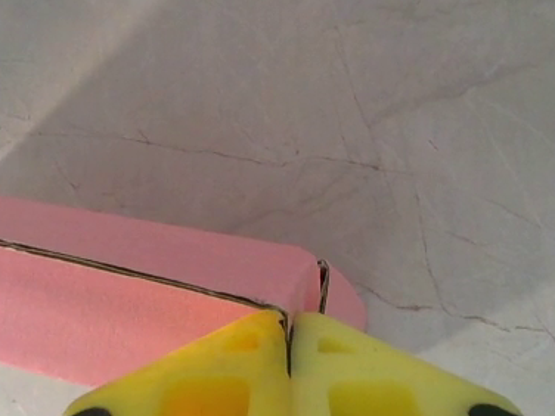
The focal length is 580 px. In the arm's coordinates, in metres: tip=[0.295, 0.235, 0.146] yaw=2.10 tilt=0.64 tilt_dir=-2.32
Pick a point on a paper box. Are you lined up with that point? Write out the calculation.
Paper box: pixel (36, 281)
Going straight down, the gripper lands at: (359, 268)
Offset right in the picture ≈ -0.049 m
Offset up in the picture ≈ 0.009 m (measured parallel to the ground, though from here the point appears below the landing spot)
Picture right, in the arm's axes = (cos(yaw), sin(yaw)) = (cos(2.10), sin(2.10)) = (-0.505, 0.863)
Picture up, in the arm's axes = (-sin(yaw), cos(yaw)) = (-0.863, -0.505)
Move = offset right × picture right + offset up × picture up = -0.049 × (-0.505, 0.863) + 0.009 × (-0.863, -0.505) = (0.017, -0.047) m
Target = tip + move = (0.295, 0.235) + (0.017, -0.047) = (0.312, 0.188) m
Distance to move = √(0.017² + (-0.047)²) = 0.050 m
Lined up (within 0.02 m)? 0.050 ≥ 0.02, so no
